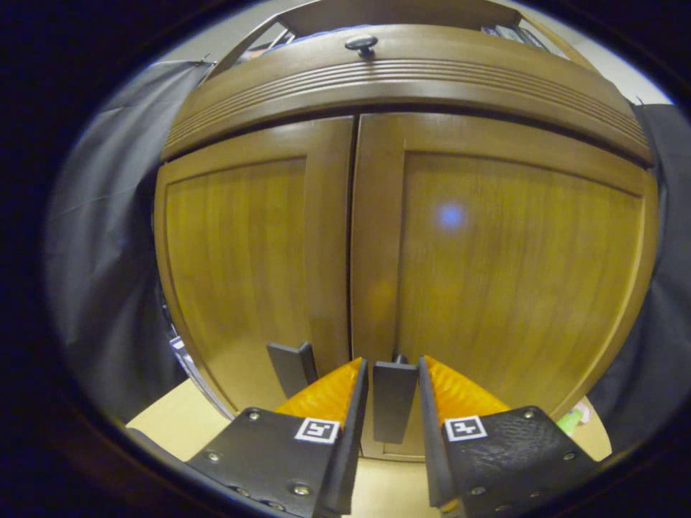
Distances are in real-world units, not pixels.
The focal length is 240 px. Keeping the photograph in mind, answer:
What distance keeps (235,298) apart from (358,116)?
0.661 ft

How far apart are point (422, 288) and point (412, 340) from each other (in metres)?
0.05

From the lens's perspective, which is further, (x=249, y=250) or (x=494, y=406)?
(x=249, y=250)

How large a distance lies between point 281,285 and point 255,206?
7.3 centimetres

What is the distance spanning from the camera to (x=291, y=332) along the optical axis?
19.4cm

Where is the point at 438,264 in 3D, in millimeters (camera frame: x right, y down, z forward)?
(59, 4, 138)

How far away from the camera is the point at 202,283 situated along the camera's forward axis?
0.717 feet

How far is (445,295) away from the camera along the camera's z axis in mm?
142

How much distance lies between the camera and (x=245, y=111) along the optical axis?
14.9 cm

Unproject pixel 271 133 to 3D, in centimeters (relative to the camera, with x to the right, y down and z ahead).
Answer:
(-6.1, -10.6, 14.6)

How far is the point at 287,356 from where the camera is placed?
0.526 feet

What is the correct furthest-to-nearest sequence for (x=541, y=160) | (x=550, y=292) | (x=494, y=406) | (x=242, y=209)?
1. (x=242, y=209)
2. (x=550, y=292)
3. (x=541, y=160)
4. (x=494, y=406)

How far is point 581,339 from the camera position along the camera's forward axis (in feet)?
0.37

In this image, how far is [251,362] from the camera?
0.768ft

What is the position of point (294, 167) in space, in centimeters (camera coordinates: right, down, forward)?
(-3.8, -7.2, 15.0)

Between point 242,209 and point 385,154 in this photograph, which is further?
point 242,209

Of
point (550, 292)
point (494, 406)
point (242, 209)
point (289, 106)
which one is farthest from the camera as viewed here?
point (242, 209)

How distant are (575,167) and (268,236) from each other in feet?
0.76

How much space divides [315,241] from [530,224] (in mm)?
144

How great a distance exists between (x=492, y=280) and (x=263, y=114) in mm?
223

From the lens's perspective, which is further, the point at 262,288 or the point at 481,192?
the point at 262,288

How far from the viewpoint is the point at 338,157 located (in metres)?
0.14

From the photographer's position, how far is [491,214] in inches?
4.66
